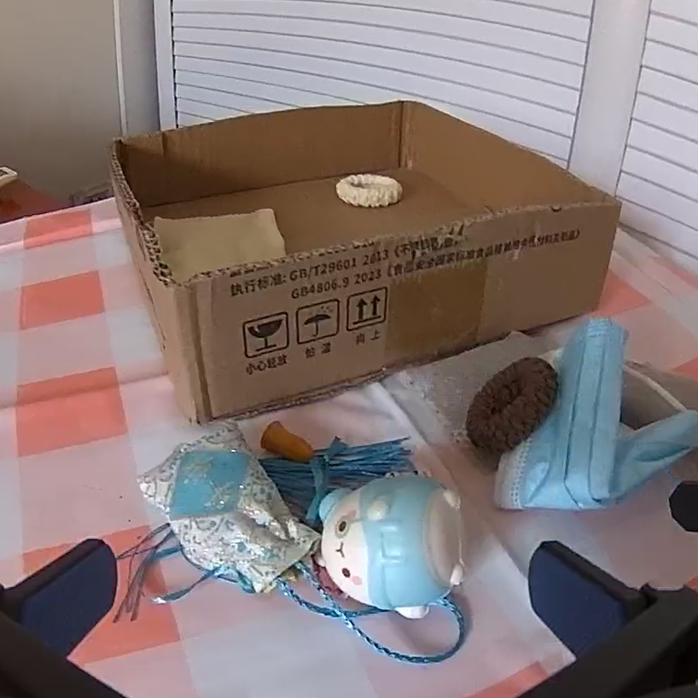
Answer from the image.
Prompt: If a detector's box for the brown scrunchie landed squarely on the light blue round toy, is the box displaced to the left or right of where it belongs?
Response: left

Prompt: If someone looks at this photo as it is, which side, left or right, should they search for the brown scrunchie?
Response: right

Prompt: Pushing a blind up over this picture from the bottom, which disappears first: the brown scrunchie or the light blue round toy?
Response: the light blue round toy

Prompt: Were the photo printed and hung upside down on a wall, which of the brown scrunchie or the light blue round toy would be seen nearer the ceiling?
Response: the light blue round toy

